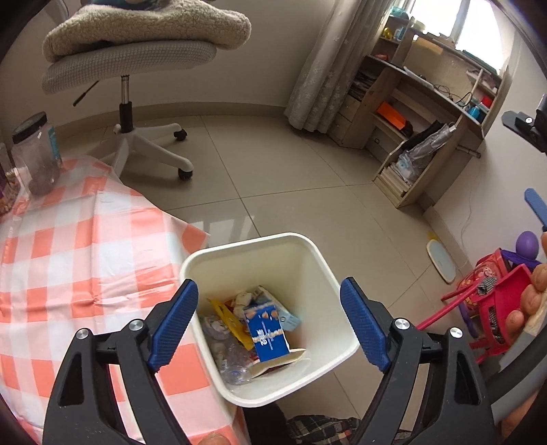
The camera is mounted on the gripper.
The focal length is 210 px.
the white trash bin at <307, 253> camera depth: 36.0 centimetres
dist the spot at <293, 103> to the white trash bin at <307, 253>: 115.2 centimetres
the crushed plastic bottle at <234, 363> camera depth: 32.1 centimetres
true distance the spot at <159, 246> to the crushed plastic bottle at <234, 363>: 24.3 centimetres
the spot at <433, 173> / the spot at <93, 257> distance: 146.4 centimetres
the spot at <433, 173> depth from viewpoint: 93.9 centimetres
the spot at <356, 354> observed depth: 50.4 centimetres
